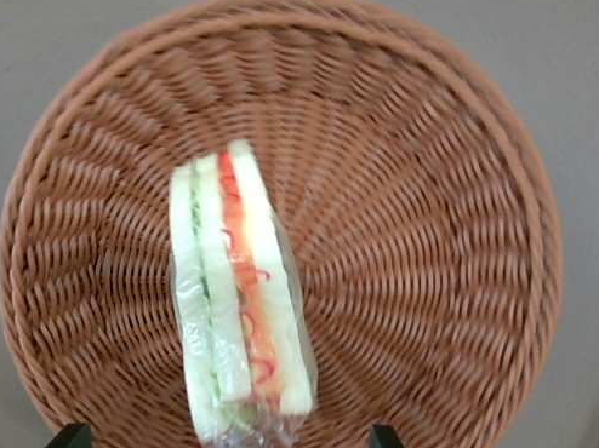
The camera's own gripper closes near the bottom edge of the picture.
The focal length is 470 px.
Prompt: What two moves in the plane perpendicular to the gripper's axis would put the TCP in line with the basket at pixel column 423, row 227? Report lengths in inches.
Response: right: 4.1, up: 2.5

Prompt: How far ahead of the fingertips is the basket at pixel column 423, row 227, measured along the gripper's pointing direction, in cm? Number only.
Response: 12.8

